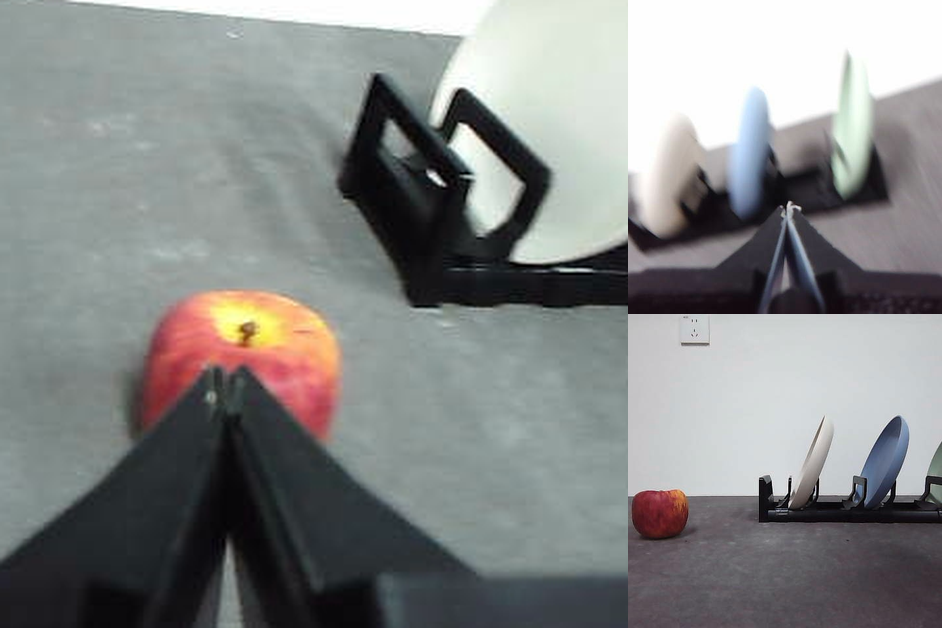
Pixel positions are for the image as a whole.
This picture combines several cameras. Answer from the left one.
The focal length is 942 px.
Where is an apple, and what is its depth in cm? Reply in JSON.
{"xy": [243, 350], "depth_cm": 32.6}
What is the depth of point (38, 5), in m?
0.74
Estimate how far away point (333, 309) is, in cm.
46.9
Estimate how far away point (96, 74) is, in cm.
65.2
